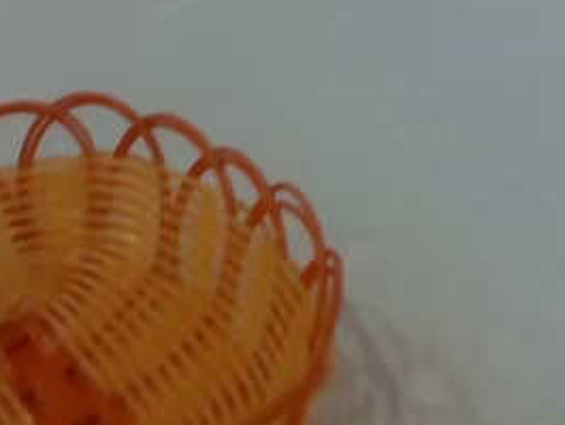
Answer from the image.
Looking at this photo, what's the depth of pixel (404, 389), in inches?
approx. 11.7 inches
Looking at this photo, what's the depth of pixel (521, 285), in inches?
approx. 12.6 inches
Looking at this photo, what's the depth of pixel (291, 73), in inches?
approx. 17.5 inches
